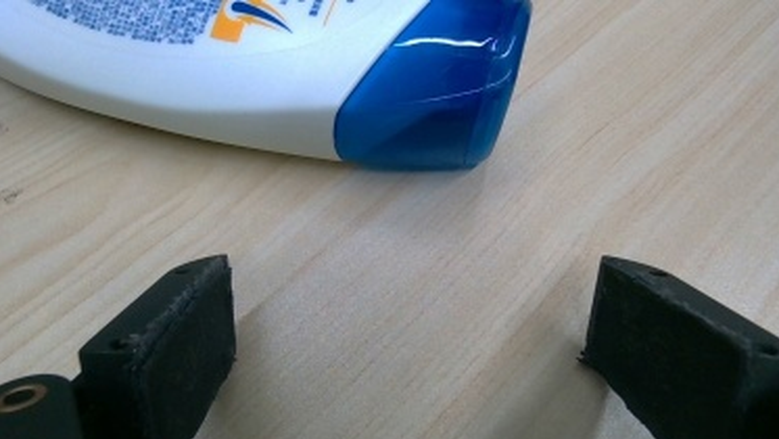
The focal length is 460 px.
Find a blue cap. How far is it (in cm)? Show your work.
Position in the image: (422, 111)
Edge pixels: (358, 84), (514, 84)
Span in the image = 514 - 358 = 156 px
Physical span ~ 3.6 cm
Depth = focal length * physical span / span in the image = 460 * 3.6 / 156 = 10.6 cm
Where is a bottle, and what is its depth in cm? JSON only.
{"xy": [370, 82], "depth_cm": 10.3}
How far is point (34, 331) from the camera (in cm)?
10.7
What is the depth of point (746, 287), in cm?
11.2
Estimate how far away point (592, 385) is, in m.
0.101
